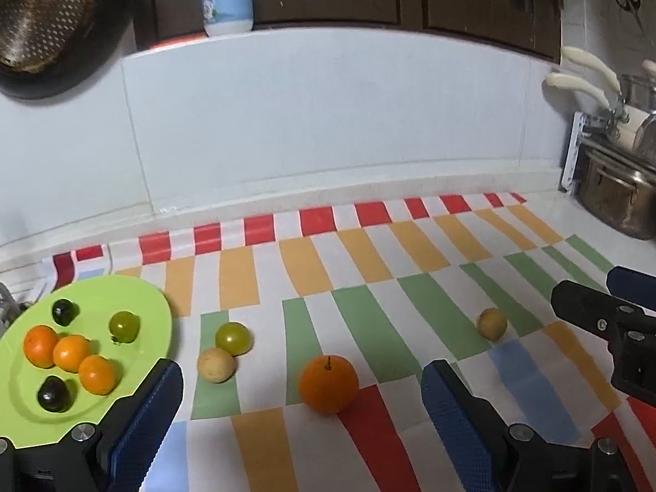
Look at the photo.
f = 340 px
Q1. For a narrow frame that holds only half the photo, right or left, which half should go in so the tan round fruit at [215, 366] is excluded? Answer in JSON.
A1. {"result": "right"}

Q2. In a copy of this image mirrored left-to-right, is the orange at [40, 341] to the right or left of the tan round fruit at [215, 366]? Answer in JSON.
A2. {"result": "right"}

